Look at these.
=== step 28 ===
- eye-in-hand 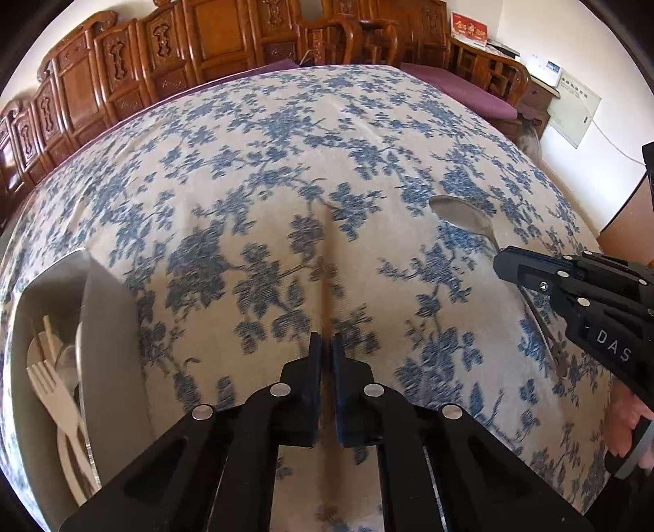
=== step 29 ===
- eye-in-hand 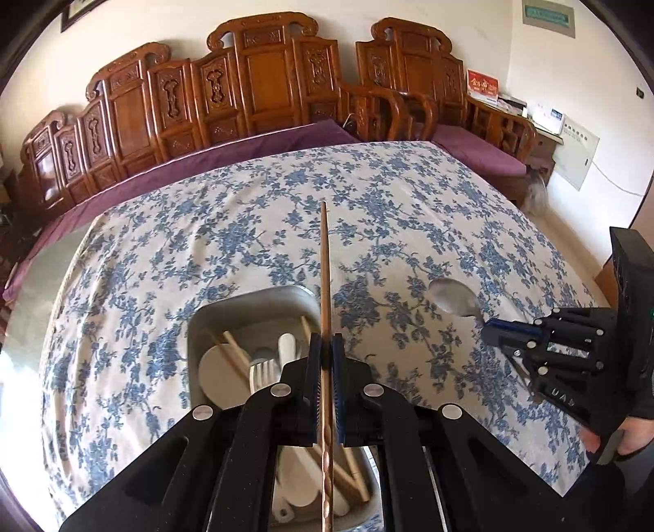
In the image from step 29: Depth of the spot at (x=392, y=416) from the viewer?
68 mm
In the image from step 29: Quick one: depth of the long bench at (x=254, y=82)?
864 mm
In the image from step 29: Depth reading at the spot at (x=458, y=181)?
476 mm
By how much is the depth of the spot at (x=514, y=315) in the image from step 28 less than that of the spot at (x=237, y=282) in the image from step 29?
167 mm
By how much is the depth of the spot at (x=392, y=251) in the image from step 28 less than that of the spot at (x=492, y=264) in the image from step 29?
154 mm
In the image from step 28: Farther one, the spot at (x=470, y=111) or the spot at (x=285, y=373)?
the spot at (x=470, y=111)
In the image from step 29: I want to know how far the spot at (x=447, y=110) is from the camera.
1119 mm
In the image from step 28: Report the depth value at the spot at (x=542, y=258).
107 mm
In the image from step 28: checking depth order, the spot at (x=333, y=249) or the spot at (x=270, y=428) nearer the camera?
the spot at (x=270, y=428)
